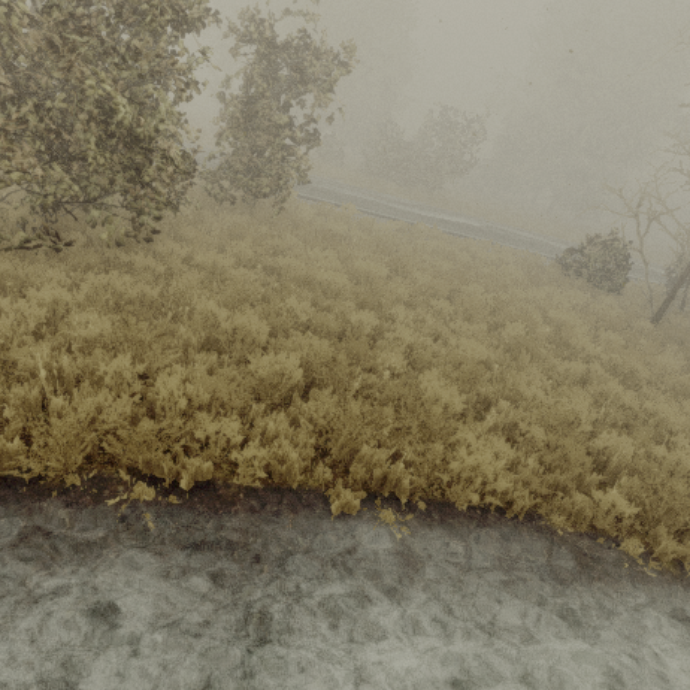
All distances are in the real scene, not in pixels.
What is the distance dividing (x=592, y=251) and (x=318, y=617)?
15837mm

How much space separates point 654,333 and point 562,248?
11.9 meters

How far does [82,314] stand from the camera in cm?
561

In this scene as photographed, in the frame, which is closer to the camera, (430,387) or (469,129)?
(430,387)

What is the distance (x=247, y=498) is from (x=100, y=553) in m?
1.27

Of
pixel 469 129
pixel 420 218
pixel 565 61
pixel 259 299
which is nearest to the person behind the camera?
pixel 259 299

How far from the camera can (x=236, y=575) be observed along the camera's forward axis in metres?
3.77

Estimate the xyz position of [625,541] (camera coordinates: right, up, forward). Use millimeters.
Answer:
(2990, -2098, 5291)

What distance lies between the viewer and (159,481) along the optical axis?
4.28 metres

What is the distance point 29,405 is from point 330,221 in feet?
33.5

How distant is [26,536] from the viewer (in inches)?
138

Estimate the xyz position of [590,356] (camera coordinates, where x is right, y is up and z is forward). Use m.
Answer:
(4.89, -0.21, 9.74)

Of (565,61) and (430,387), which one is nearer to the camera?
(430,387)

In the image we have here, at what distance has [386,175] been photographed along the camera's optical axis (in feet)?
102

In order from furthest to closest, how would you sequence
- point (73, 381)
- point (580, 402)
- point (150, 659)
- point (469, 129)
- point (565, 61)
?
1. point (565, 61)
2. point (469, 129)
3. point (580, 402)
4. point (73, 381)
5. point (150, 659)

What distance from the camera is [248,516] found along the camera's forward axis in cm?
426

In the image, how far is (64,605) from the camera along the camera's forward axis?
3229 mm

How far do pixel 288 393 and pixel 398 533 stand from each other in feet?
7.41

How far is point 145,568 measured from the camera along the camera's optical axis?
11.8ft

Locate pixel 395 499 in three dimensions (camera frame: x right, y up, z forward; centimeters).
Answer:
(50, -158, 496)
